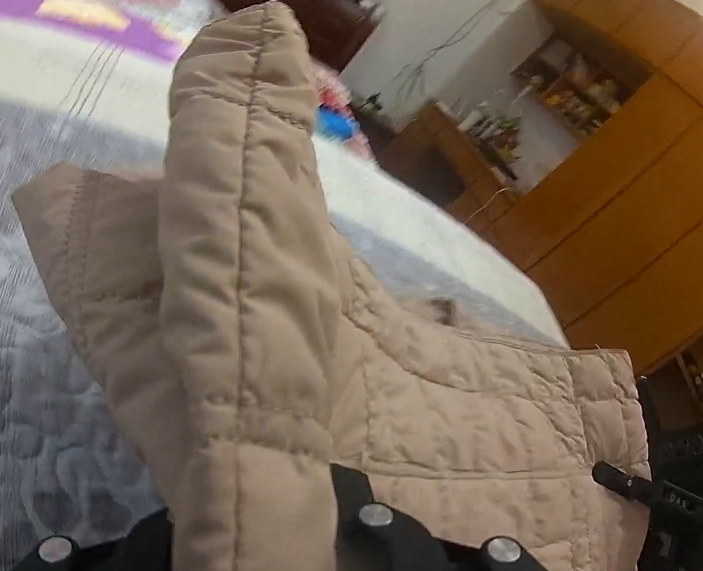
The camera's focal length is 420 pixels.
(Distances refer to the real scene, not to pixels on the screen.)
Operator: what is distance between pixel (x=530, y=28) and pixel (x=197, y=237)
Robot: 336.0 cm.
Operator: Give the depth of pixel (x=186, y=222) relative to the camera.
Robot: 8.5 cm.
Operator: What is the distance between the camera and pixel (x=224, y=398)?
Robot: 7.3 cm.
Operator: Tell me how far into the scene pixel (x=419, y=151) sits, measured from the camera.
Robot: 272.6 cm.
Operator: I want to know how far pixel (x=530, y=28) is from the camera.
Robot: 245.6 cm.
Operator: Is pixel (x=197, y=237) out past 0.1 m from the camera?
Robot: No.
